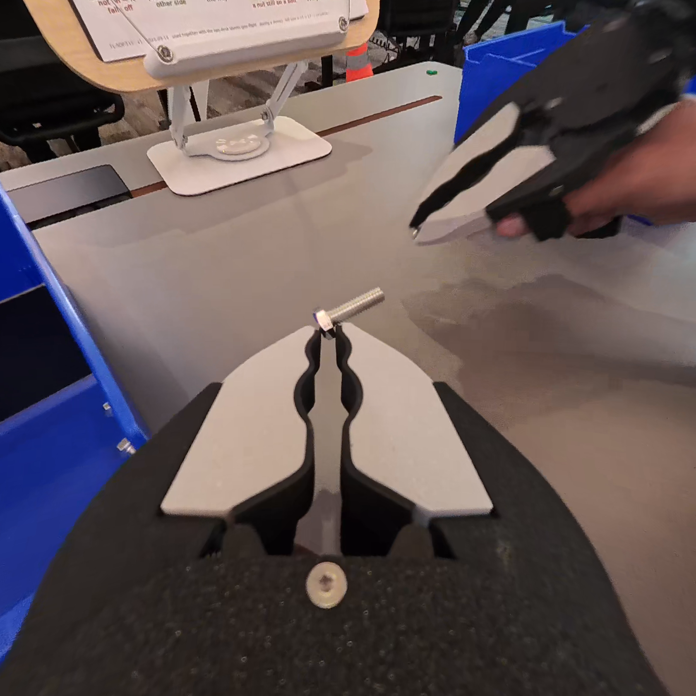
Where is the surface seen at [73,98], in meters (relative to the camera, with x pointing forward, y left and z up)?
(1.244, 1.060, 0.960)

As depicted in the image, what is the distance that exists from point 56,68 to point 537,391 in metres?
1.832

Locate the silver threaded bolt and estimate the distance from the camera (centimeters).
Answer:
(349,308), 13.9 centimeters

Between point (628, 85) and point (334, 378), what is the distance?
22.0 centimetres

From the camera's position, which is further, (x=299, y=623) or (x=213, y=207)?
(x=213, y=207)

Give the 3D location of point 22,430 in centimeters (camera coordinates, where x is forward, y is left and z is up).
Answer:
(20.7, 21.5, -5.4)

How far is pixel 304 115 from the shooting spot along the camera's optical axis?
54.7 cm

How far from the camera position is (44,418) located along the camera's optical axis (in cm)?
21.3

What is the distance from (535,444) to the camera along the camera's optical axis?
215 millimetres

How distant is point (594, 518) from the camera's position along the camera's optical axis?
190 millimetres

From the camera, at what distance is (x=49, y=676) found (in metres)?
0.038

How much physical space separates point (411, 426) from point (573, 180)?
0.181 m

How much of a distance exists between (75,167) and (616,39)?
0.570 meters

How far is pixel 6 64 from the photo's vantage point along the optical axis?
1.092 metres

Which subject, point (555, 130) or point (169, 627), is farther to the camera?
point (555, 130)

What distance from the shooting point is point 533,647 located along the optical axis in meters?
0.044

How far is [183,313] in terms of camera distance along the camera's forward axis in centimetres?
27.8

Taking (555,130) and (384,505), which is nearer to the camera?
(384,505)
